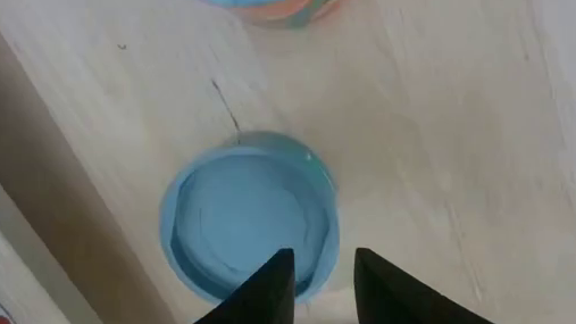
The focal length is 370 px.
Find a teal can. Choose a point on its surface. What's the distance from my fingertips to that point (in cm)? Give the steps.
Where the fingertips would meet: pixel (322, 262), depth ≈ 11.0 cm
Teal can: pixel (250, 225), depth ≈ 14.4 cm
Ahead = object depth − fingertip depth = 14.4 − 11.0 = 3.4 cm
Right of the fingertips ≈ -2.5 cm
Down from the fingertips ≈ -0.8 cm
Distance = √(ahead² + right² + down²) = √(3.4² + (-2.5)² + (-0.8)²) = 4.3 cm
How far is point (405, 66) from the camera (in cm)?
13.5
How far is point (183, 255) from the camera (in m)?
0.142
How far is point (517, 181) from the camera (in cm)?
14.3
